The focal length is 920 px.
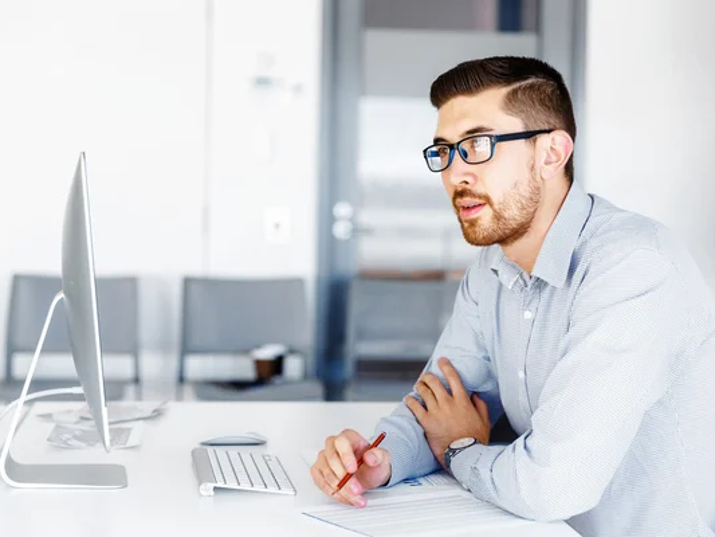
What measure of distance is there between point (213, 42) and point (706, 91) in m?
2.34

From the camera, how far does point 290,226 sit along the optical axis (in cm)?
413

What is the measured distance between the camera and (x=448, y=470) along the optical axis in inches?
61.9

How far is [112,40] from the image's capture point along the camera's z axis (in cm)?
400

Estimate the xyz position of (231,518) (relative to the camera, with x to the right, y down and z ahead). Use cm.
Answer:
(-18, 36, 130)

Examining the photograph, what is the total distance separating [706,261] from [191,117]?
252 cm

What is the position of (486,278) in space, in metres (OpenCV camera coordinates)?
(0.26, 0.02, 1.84)

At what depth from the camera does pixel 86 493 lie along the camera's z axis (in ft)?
4.65

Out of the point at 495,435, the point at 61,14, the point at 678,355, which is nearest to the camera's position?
the point at 678,355

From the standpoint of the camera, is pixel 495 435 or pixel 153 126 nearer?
pixel 495 435

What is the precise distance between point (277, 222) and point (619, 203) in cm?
162

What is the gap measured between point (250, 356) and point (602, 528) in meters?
2.70

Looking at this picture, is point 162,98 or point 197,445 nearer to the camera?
point 197,445

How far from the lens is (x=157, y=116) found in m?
4.05

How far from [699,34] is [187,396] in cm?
291

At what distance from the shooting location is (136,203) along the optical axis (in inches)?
160

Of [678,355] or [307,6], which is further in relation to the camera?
[307,6]

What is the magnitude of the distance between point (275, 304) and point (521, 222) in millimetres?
2455

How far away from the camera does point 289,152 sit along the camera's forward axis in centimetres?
413

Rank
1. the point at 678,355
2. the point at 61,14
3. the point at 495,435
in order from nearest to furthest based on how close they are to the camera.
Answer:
the point at 678,355, the point at 495,435, the point at 61,14

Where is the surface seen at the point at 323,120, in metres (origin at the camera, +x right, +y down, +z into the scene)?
(-0.15, -0.67, 4.13)

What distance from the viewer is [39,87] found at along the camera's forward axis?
397 cm

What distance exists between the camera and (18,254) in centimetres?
397
